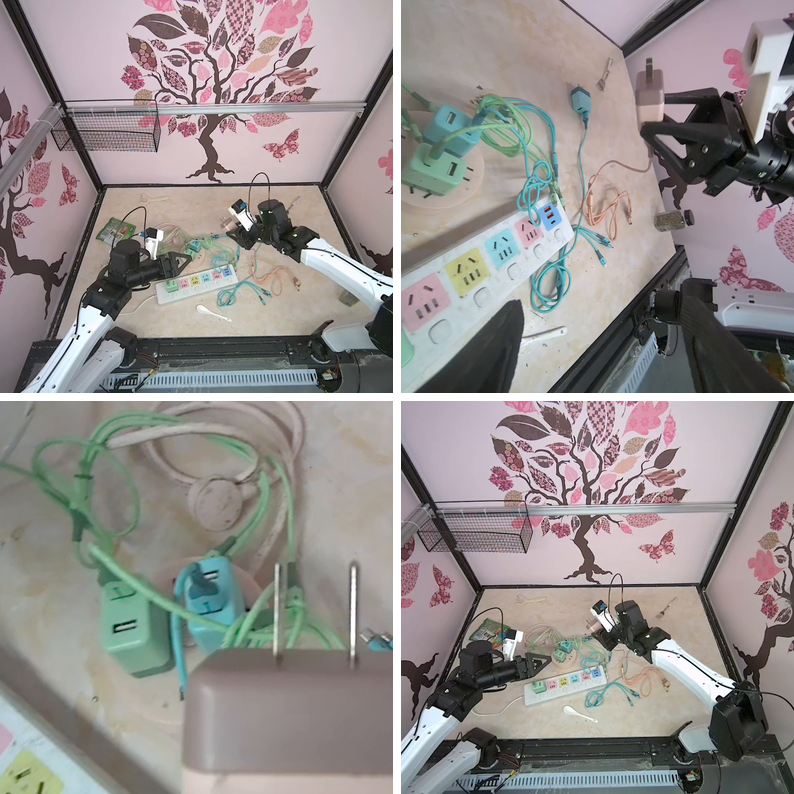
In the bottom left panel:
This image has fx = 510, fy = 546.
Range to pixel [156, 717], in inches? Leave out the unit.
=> 13.1
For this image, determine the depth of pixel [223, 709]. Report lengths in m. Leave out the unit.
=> 0.077
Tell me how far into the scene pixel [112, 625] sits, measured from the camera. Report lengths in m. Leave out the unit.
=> 0.283
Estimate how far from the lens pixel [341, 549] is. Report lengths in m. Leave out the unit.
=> 0.349
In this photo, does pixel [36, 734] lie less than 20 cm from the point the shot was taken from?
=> No.
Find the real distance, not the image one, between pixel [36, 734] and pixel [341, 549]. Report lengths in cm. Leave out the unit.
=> 21.6
